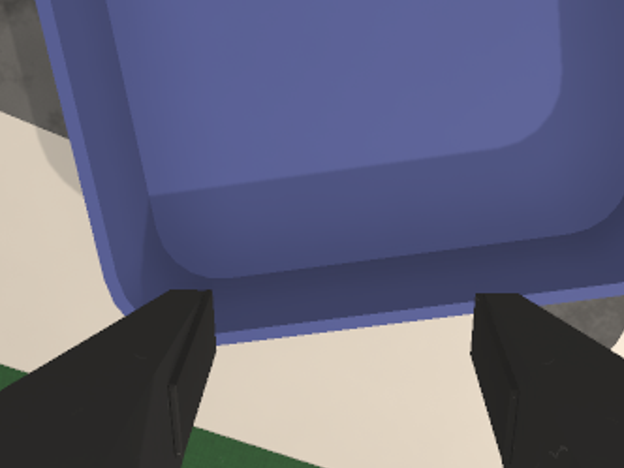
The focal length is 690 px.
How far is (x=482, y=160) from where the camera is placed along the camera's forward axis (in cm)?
31.9

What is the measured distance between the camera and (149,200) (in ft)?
1.08

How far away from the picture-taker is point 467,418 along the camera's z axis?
0.37 metres

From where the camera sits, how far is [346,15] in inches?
11.83

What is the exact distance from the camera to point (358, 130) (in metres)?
0.32

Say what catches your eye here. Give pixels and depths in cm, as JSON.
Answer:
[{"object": "bin", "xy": [376, 21], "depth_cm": 30.1}]

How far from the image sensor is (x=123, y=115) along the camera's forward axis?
1.007 feet

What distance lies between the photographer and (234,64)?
309mm

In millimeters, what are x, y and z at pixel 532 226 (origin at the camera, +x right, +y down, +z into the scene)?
(106, -4, 328)

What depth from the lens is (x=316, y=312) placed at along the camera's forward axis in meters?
0.29
